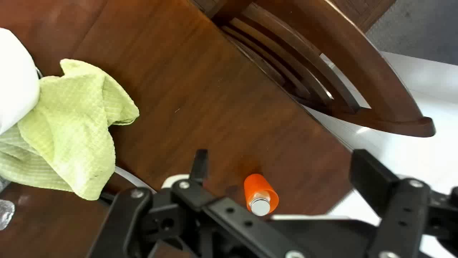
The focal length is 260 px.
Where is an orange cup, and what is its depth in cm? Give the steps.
Position in the image: (261, 196)
Opposite edges: (246, 204), (270, 186)
Size in pixels = √((270 − 246)² + (204 − 186)²) = 30 px
Real size ≈ 7.2 cm
Distance = focal length × real size ÷ size in pixels = 260 × 7.2 ÷ 30 = 62.4 cm
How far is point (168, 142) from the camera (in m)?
0.604
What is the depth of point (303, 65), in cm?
55.5
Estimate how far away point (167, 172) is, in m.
0.635
